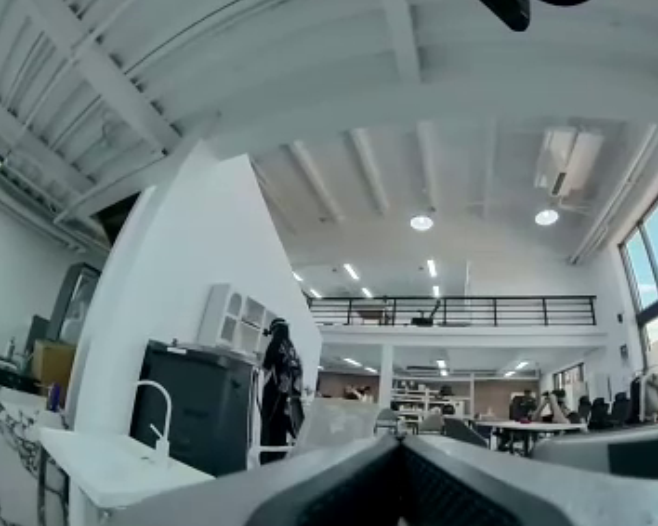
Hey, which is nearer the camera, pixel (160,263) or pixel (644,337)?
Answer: pixel (160,263)
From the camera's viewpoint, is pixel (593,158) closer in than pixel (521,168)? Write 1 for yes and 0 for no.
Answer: 1
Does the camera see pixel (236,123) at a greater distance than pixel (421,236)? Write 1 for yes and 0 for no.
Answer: 0
